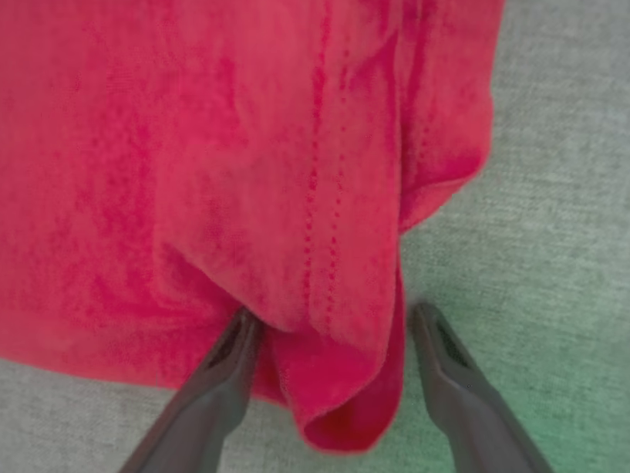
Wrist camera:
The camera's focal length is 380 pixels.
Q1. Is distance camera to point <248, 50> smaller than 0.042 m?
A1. No

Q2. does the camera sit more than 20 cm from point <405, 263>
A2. No

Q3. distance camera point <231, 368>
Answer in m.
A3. It's roughly 0.078 m from the lens.

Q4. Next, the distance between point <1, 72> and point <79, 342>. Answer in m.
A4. It comes to 0.076 m.

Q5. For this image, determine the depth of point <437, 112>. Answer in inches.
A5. It's roughly 3.1 in from the lens.

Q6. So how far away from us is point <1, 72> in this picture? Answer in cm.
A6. That's 10.5 cm.

